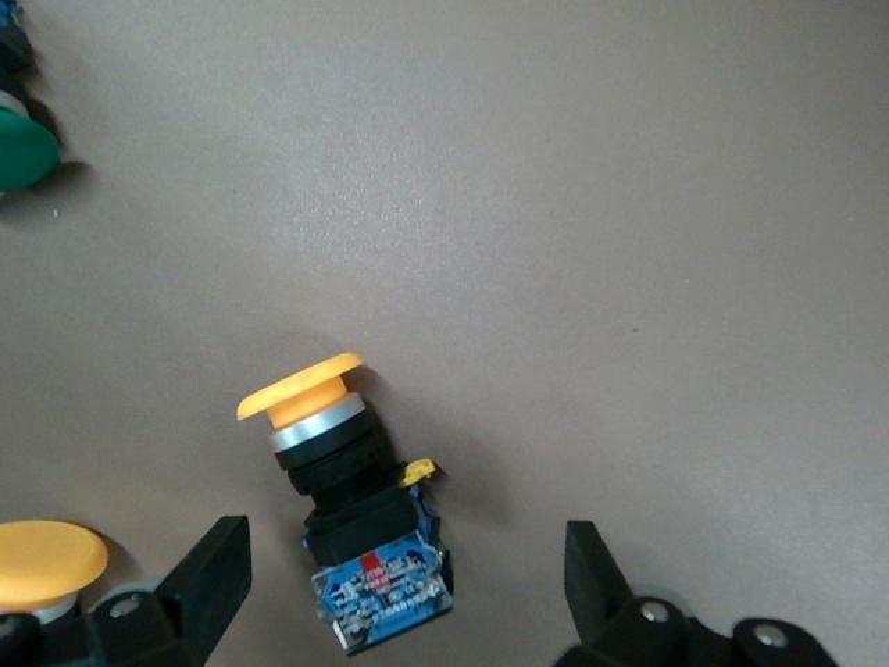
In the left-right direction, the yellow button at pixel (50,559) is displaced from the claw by 4.2 in to the left.
